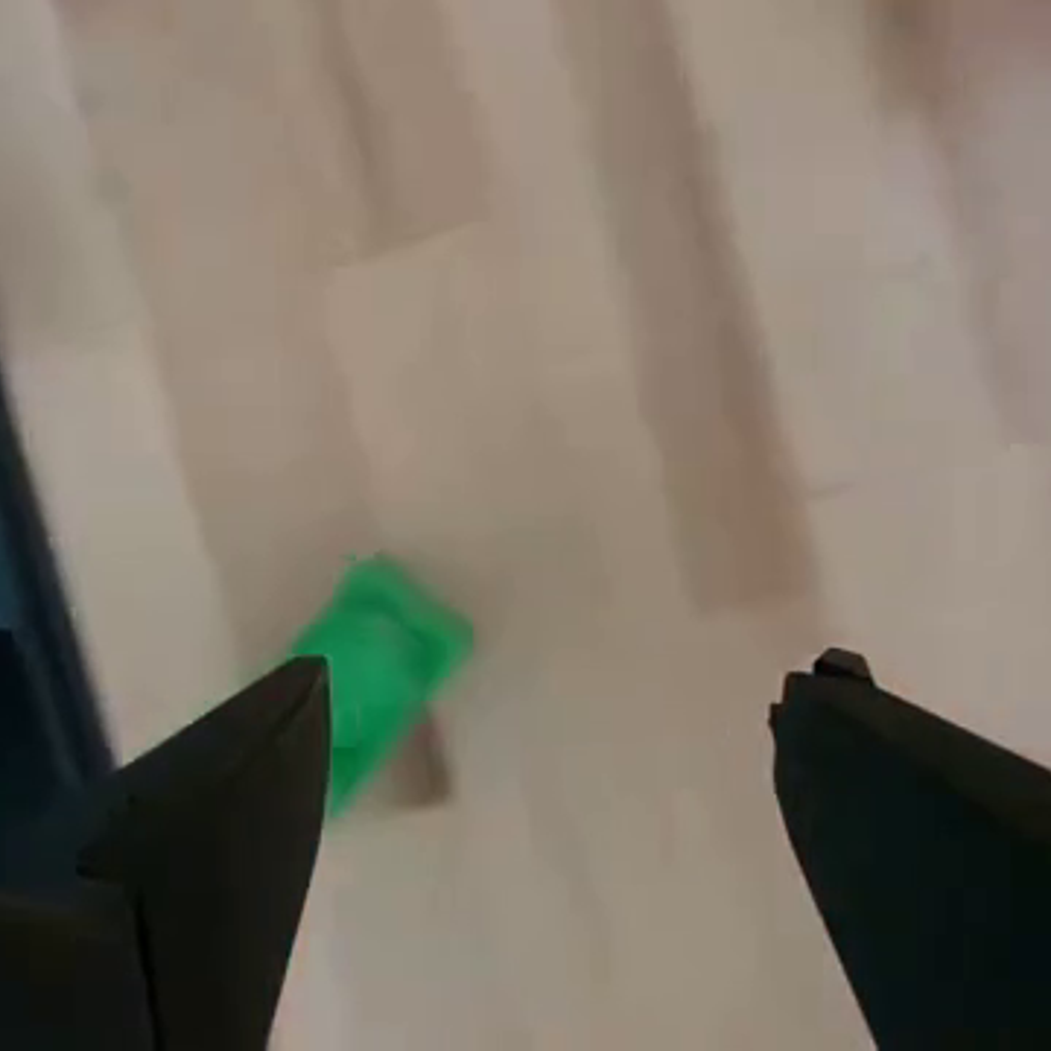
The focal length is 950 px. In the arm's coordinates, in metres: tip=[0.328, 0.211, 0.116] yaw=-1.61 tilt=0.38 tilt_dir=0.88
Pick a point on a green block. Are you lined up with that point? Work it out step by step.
Green block: at (395, 640)
Going straight down, the gripper lands at: (648, 549)
Error right in the picture ≈ -0.052 m
Error up in the picture ≈ -0.019 m
Picture right, in the arm's axes = (cos(yaw), sin(yaw)) = (cos(-1.61), sin(-1.61)) = (-0.039, -0.999)
Picture up, in the arm's axes = (-sin(yaw), cos(yaw)) = (0.999, -0.039)
Move = error right × picture right + error up × picture up = -0.052 × (-0.039, -0.999) + (-0.019) × (0.999, -0.039) = (-0.017, 0.053) m
Target = tip + move = (0.328, 0.211) + (-0.017, 0.053) = (0.311, 0.264) m
Distance to move = √((-0.017)² + 0.053²) = 0.056 m
Lined up (within 0.02 m)? 0.056 ≥ 0.02, so no
